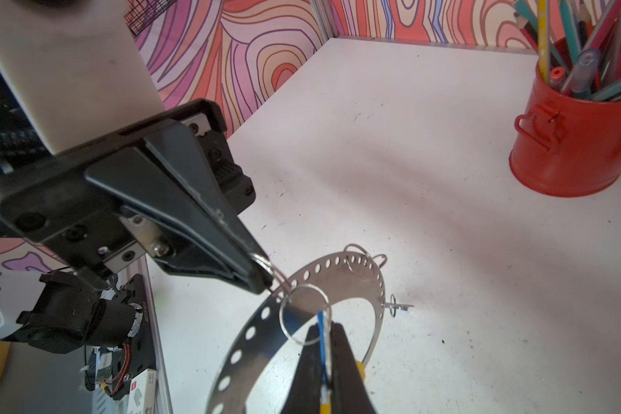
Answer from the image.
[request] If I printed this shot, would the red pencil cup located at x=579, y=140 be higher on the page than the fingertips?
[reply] yes
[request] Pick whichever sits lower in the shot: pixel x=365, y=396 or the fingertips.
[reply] pixel x=365, y=396
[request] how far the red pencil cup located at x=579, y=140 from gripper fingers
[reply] about 26.2 cm
